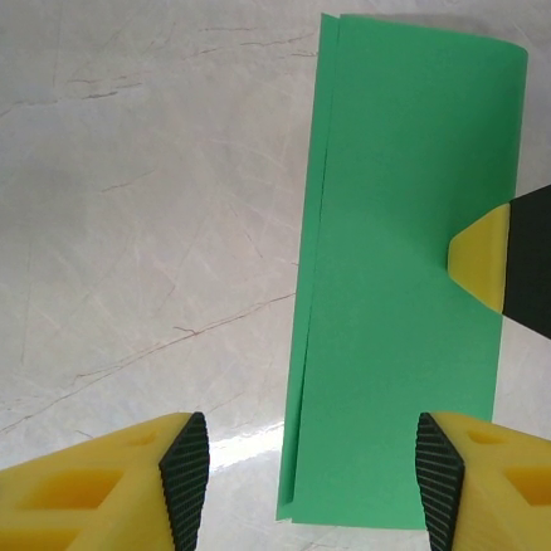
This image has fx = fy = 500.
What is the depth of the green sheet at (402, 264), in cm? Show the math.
Physical size ≈ 20.4 cm
Edge pixels: (378, 527), (425, 28)
Apparent size = √((425 - 378)² + (527 - 28)²) = 501 px
Depth = focal length × physical size / apparent size = 500 × 20.4 / 501 = 20.4 cm
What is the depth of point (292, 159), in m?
0.178
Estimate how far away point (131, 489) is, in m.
0.063
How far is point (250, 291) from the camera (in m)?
0.175
